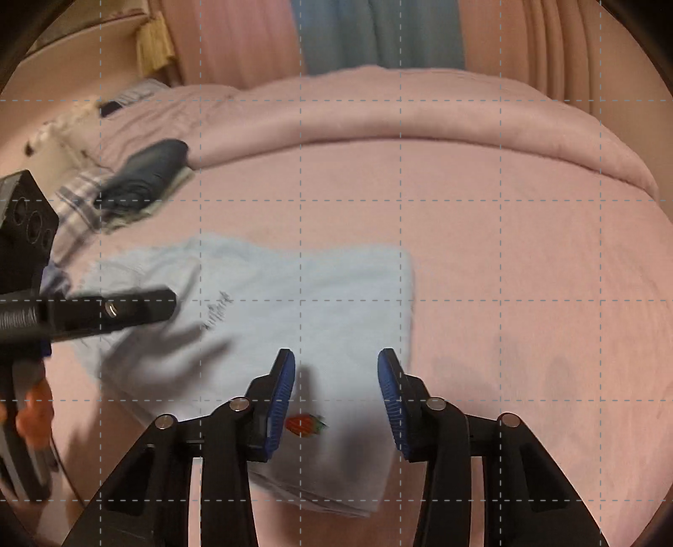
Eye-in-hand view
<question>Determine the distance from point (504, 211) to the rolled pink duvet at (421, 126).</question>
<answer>About 233 mm.</answer>
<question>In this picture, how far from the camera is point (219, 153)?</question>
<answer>About 487 mm.</answer>
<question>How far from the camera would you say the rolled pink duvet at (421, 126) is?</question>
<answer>About 366 mm.</answer>
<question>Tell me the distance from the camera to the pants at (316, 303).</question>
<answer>About 190 mm.</answer>
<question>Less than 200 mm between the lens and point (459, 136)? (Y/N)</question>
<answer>N.</answer>
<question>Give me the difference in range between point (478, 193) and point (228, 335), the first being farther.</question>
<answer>About 83 mm.</answer>
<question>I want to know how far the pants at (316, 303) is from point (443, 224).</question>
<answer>About 152 mm.</answer>
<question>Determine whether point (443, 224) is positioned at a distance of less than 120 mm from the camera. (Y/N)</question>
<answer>N.</answer>
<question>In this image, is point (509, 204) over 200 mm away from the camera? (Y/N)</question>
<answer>Y.</answer>
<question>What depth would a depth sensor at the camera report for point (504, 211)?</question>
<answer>About 238 mm.</answer>
